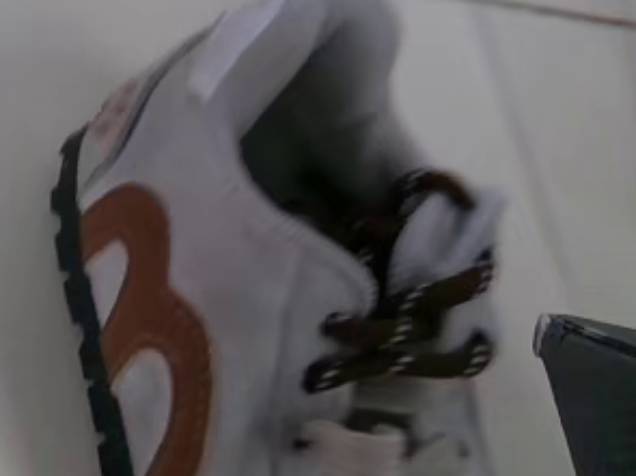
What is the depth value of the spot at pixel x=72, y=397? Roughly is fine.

Looks like 7 inches.

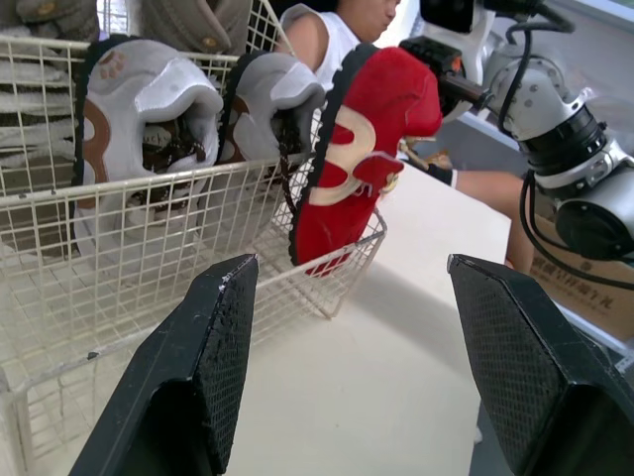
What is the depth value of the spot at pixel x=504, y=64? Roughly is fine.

Looks like 12 inches.

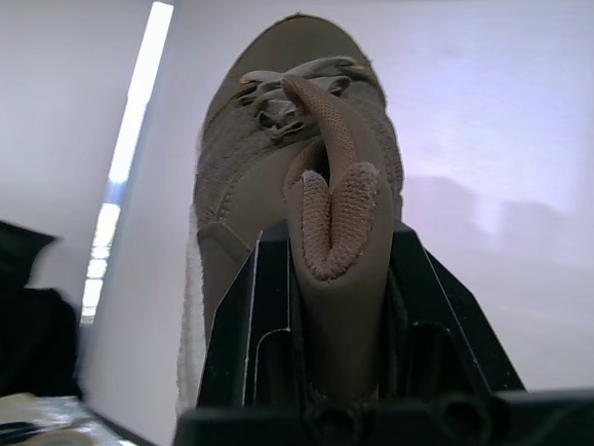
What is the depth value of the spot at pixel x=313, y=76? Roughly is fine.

Looks like 5 inches.

